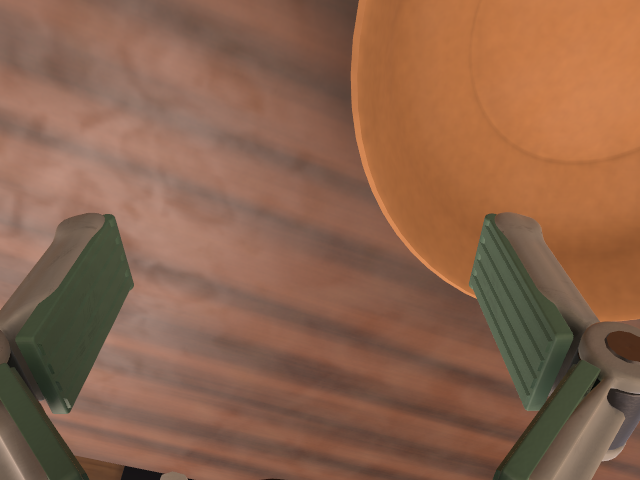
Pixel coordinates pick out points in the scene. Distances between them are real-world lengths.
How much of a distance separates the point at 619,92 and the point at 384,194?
0.467ft

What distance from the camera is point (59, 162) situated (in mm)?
281

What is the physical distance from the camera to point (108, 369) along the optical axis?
1.244ft

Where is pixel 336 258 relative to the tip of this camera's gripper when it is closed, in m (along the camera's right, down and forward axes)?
(0.016, 0.010, 0.183)

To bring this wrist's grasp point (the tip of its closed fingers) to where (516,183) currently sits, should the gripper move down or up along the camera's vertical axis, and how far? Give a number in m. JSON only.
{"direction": "up", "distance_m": 0.033}

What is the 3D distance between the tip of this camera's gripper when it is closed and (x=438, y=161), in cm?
14.3

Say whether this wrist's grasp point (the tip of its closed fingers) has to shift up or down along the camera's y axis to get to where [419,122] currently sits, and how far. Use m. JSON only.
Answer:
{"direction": "up", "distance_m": 0.060}

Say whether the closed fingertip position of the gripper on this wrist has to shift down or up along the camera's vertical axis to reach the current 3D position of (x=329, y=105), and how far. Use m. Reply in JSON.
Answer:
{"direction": "up", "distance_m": 0.074}

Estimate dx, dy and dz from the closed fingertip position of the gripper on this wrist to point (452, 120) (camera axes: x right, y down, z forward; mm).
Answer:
(73, -63, 114)

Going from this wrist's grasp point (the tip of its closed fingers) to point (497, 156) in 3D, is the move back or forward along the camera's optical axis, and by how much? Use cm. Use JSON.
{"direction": "forward", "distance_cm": 12.9}

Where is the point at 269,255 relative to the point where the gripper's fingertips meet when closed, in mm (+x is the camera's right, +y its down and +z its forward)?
(-28, 8, 182)

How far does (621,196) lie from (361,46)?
0.186 metres

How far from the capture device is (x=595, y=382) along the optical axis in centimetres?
9.0

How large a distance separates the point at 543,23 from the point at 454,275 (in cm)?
12.6

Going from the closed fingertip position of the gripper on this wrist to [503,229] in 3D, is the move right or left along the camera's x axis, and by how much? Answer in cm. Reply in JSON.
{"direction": "right", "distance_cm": 5.1}

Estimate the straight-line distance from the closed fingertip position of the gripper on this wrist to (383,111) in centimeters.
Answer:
10.2

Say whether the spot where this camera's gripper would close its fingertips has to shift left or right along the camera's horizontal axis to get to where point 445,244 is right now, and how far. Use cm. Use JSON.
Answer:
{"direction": "right", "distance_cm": 6.7}

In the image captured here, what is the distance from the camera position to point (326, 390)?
394 mm

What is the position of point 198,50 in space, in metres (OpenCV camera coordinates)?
(-0.061, -0.095, 0.246)

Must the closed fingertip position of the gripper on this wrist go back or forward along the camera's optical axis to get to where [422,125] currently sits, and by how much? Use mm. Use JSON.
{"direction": "forward", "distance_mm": 108}
